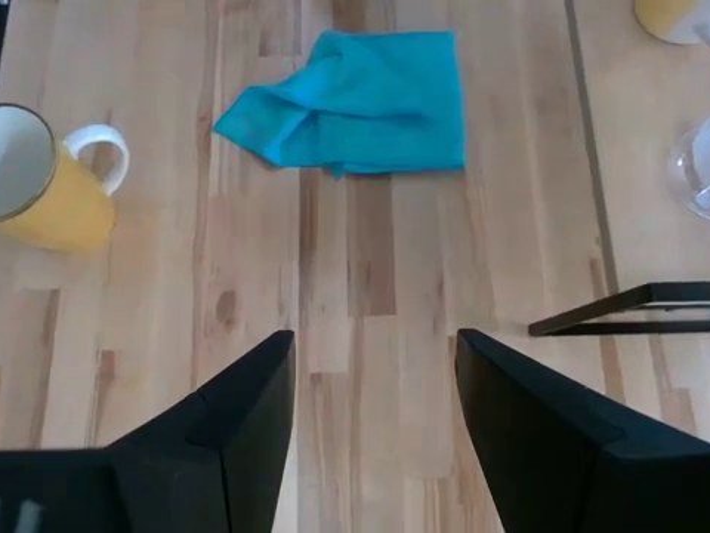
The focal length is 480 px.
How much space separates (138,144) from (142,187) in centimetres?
4.6

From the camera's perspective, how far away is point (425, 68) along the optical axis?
473mm

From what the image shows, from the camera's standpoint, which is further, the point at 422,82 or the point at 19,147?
the point at 422,82

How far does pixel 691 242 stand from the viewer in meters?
0.30

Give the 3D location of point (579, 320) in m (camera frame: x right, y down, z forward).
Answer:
(0.156, 0.038, 0.340)

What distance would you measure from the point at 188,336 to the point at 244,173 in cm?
16.2

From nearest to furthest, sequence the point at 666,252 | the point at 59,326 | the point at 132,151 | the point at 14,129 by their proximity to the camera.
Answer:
the point at 666,252 < the point at 14,129 < the point at 59,326 < the point at 132,151

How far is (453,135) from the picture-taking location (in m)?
0.46

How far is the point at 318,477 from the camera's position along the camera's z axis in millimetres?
402

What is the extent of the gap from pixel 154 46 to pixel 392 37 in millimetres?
247

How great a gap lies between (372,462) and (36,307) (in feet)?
1.09

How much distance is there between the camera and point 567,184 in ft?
1.52

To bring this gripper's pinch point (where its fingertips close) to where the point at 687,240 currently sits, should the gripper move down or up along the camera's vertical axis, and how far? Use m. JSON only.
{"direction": "up", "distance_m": 0.034}

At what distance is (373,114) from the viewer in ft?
1.50

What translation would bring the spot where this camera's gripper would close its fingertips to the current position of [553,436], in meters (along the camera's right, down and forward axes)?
(0.021, 0.005, -0.042)

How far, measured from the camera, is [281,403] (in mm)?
87

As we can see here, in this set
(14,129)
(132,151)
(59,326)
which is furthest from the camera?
(132,151)

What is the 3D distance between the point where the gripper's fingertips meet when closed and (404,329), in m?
0.32

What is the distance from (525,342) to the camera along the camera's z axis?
0.43m

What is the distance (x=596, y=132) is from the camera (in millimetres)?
319

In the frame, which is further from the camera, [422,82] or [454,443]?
[422,82]

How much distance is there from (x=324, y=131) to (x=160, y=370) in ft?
0.87

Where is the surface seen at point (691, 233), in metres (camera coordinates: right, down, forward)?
(0.207, -0.021, 0.302)

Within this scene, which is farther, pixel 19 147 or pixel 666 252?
pixel 19 147

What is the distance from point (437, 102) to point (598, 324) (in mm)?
252

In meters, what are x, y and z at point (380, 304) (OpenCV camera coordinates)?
(0.023, 0.034, 0.434)

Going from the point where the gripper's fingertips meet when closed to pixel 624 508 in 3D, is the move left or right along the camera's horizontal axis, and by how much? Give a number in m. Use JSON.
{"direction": "right", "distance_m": 0.024}
